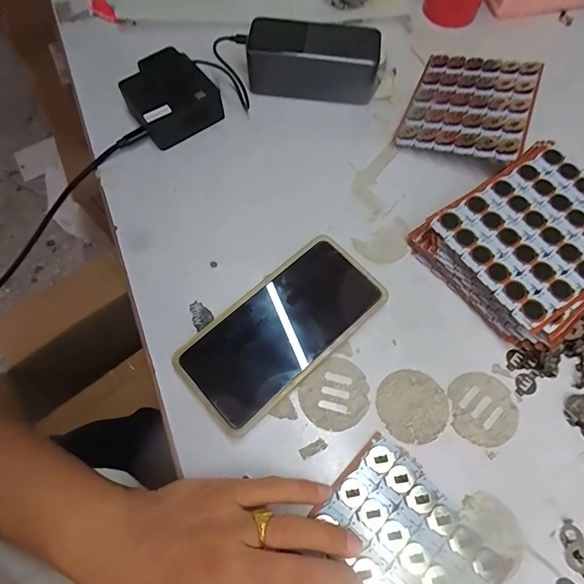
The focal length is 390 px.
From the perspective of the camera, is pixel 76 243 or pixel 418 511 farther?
pixel 76 243

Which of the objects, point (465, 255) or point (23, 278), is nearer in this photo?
point (465, 255)

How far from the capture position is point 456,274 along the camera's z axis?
0.32m

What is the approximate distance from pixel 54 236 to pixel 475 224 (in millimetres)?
1339

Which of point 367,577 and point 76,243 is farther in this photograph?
point 76,243

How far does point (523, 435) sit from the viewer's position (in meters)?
0.29

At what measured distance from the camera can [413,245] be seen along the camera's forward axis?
0.35 m

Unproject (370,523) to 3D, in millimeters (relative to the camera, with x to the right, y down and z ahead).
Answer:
(54, 157, 262)

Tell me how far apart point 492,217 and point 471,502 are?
0.715 ft

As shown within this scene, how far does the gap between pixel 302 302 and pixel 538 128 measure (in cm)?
31.2

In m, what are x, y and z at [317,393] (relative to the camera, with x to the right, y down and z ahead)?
(0.020, 0.078, 0.300)

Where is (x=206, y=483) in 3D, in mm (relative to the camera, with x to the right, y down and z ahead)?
(-57, 129, 259)

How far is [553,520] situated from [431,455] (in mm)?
90

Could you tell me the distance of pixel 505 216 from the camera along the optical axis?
0.32 m

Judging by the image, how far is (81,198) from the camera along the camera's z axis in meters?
0.84

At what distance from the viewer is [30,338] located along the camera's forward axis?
115.5 centimetres

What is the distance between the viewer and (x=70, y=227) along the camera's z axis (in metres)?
1.09

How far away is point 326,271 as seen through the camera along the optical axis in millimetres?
326

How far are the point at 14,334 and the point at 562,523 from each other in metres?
1.34

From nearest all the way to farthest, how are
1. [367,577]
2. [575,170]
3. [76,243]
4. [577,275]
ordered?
[367,577] < [577,275] < [575,170] < [76,243]

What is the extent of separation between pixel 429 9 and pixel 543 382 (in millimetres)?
435

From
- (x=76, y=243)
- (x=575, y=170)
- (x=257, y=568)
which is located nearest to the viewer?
(x=257, y=568)

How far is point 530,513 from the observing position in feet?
0.89
